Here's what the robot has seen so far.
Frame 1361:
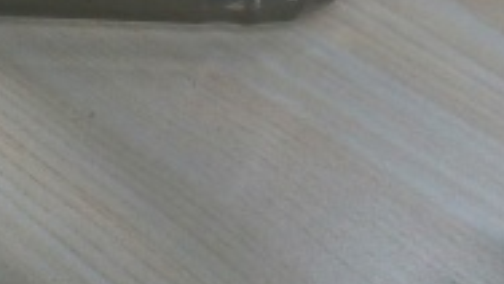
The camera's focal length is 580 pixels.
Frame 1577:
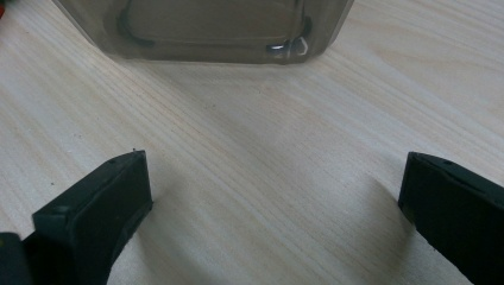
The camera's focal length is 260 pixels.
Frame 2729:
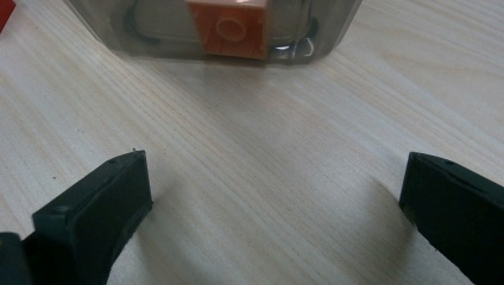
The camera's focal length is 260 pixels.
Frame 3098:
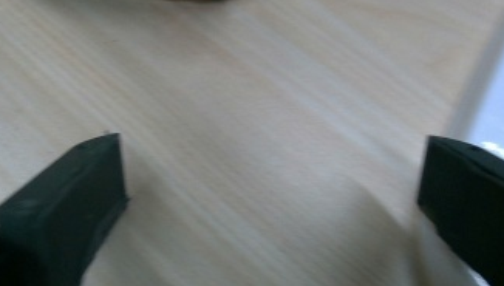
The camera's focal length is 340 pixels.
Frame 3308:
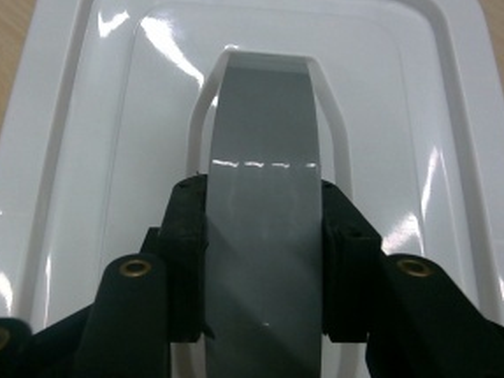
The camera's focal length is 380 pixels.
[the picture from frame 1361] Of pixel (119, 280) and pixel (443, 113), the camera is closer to pixel (119, 280).
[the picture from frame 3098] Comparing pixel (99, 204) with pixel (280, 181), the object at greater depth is pixel (280, 181).
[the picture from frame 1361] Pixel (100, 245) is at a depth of 103 mm.
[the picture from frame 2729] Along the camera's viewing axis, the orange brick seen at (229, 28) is 107 mm out.
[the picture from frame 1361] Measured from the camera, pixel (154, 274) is 101 mm away.
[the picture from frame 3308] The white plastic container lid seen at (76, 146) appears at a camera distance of 112 mm.
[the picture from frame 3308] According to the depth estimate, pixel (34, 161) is 97 mm from the camera.
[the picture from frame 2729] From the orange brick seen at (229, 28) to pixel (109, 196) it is 79 mm.
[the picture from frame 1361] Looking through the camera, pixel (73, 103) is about 119 mm away.
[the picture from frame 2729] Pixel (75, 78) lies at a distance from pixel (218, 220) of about 100 mm.
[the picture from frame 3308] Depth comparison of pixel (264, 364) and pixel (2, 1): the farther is pixel (2, 1).
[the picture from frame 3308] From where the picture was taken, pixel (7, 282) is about 87 mm away.
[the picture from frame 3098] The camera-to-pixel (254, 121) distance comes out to 118 mm.
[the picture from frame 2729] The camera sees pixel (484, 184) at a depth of 61 mm.
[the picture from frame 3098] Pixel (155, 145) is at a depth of 110 mm.
